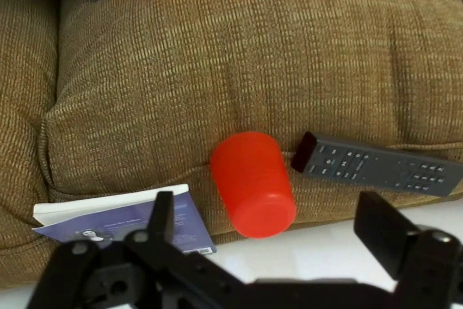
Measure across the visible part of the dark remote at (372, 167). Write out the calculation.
Actual span ~ 18.0 cm
Opposite edges: (296, 152), (458, 184)
Apparent span = sqrt((458 - 296)**2 + (184 - 152)**2) = 165 px
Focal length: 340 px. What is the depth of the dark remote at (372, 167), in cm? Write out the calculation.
Distance from the camera = focal length * actual span / apparent span = 340 * 18.0 / 165 = 37.1 cm
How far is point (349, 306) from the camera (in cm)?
8.7
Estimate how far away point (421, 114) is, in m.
0.35
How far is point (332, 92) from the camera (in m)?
0.34
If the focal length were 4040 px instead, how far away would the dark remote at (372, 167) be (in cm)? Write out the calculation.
Distance from the camera = focal length * actual span / apparent span = 4040 * 18.0 / 165 = 440.7 cm
